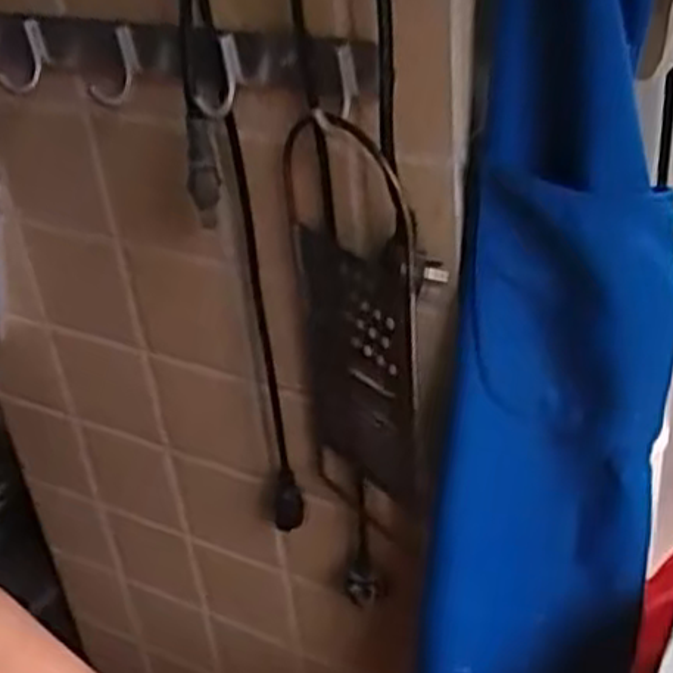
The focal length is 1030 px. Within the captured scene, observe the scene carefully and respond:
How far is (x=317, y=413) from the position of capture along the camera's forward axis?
2.365 ft

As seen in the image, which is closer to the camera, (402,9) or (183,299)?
(402,9)

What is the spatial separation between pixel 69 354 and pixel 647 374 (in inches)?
18.51

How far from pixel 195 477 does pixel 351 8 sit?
0.451 metres

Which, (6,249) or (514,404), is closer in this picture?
(514,404)

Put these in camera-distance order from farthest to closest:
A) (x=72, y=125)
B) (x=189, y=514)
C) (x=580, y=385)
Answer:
(x=189, y=514), (x=72, y=125), (x=580, y=385)

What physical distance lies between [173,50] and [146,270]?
19.3 centimetres

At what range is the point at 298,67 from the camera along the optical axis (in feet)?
1.817

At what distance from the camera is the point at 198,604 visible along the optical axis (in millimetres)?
977

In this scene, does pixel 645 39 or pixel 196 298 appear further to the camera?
pixel 196 298

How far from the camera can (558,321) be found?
59.0 centimetres

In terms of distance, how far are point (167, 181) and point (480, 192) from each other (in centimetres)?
21.8

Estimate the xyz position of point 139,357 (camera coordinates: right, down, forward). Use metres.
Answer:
(-0.154, 0.016, 0.799)

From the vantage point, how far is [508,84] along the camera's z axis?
65.7 centimetres

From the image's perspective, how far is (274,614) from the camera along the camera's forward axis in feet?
3.020

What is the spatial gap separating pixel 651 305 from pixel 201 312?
31.4 cm

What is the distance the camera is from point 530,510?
2.169 ft

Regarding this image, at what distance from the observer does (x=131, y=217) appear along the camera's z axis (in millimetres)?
710

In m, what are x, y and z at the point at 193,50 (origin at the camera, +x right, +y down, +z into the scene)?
(-0.081, -0.162, 0.577)

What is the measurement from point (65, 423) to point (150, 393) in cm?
13.0

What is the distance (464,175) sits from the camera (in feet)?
1.915

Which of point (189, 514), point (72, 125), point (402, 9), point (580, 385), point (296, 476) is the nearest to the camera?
point (402, 9)

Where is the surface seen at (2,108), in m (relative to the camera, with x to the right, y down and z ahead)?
(-0.235, -0.160, 0.711)
